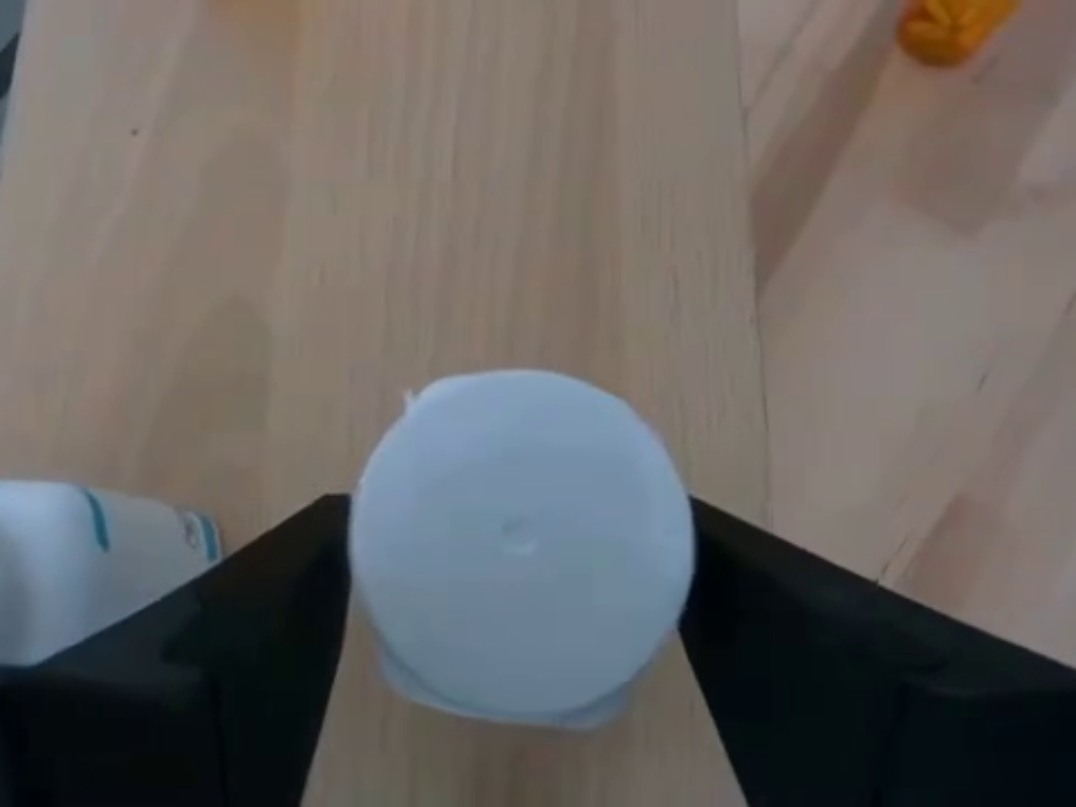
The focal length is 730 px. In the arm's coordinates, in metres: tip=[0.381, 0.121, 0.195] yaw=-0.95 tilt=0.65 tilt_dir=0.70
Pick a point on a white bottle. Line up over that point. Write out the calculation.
White bottle: pixel (523, 554)
Going straight down, the gripper lands at: (520, 536)
Error right in the picture: about 0.000 m
Error up in the picture: about -0.006 m
Picture right, in the arm's axes = (cos(yaw), sin(yaw)) = (cos(-0.95), sin(-0.95)) = (0.582, -0.813)
Picture up, in the arm's axes = (-sin(yaw), cos(yaw)) = (0.813, 0.582)
Move = error right * picture right + error up * picture up = 0.000 * (0.582, -0.813) + (-0.006) * (0.813, 0.582) = (-0.005, -0.003) m
New position = tip + move = (0.381, 0.121) + (-0.005, -0.003) = (0.376, 0.118) m
Length of the move = sqrt((-0.005)^2 + (-0.003)^2) = 0.006 m
Already lined up (within 0.02 m)? 0.006 < 0.02, so yes
